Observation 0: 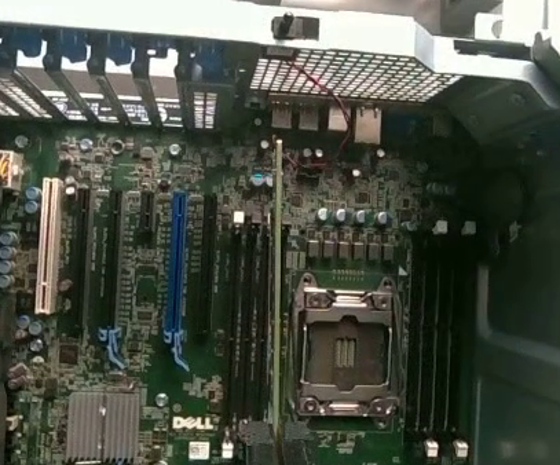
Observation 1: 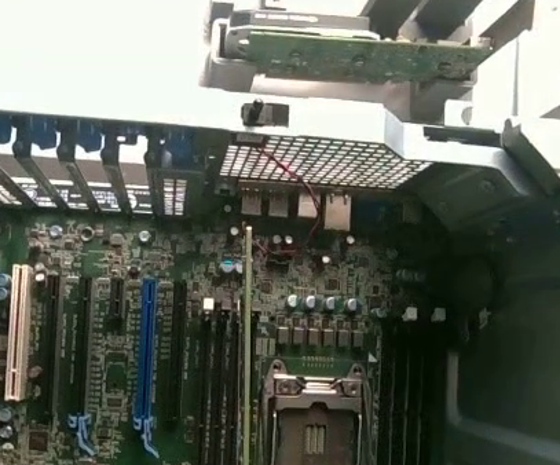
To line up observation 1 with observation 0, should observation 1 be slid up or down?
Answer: up
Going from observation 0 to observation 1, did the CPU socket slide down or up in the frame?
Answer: down
